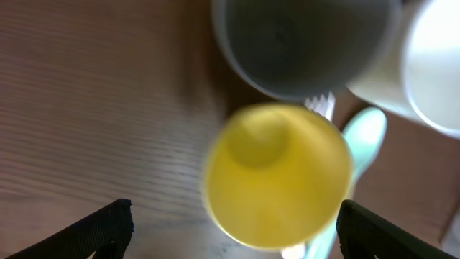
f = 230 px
Is the yellow cup at (278, 168) beyond where the jaws end up after a 11 cm advance along their pointing direction? Yes or no?
No
lateral offset of the yellow cup at (278, 168) from the gripper fingers?
Roughly 3.9 cm to the right for the yellow cup at (278, 168).
